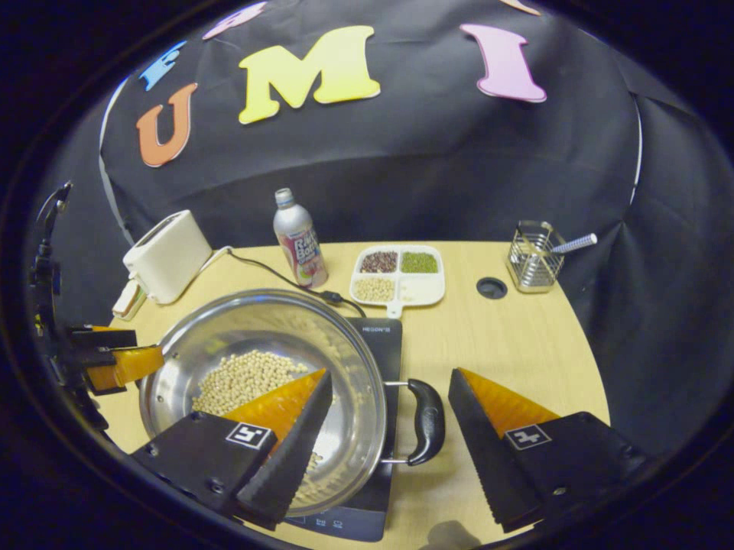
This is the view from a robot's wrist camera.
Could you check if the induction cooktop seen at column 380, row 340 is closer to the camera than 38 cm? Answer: Yes.
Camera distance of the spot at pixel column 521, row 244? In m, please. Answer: 0.353 m.
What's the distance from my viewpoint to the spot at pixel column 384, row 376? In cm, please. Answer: 24.7 cm.
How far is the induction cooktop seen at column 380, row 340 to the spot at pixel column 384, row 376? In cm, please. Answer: 5.5 cm.
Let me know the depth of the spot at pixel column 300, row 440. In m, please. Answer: 0.079 m.
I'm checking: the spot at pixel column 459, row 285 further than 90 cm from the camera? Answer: No.
